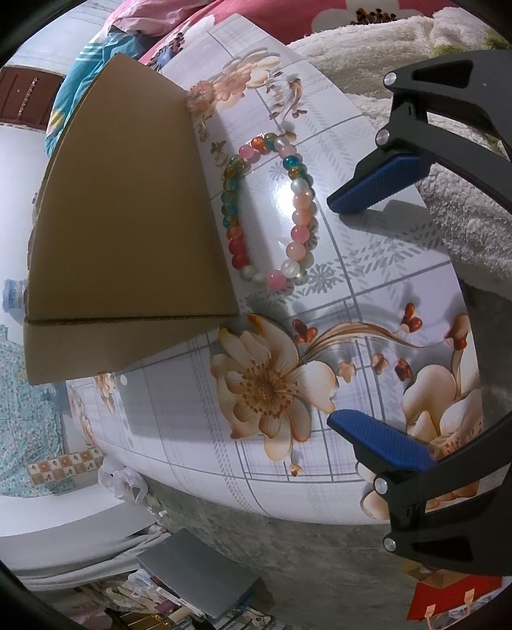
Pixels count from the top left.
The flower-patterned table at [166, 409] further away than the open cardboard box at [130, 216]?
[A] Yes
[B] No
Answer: [A] Yes
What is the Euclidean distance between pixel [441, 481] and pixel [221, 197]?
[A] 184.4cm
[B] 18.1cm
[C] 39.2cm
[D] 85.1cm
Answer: [B] 18.1cm
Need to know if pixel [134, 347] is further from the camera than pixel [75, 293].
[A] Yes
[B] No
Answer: [A] Yes
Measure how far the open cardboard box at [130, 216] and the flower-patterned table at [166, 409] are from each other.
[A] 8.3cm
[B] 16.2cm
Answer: [B] 16.2cm
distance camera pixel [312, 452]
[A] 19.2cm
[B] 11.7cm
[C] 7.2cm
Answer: [B] 11.7cm
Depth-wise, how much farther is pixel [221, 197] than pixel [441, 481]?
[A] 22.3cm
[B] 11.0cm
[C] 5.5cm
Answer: [B] 11.0cm
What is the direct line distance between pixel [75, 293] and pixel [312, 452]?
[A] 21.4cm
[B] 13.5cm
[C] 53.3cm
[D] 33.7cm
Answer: [B] 13.5cm
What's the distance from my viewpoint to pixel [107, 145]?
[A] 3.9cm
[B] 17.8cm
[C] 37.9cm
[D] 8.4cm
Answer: [D] 8.4cm
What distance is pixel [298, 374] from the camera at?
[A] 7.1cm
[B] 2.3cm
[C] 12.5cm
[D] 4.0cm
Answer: [C] 12.5cm
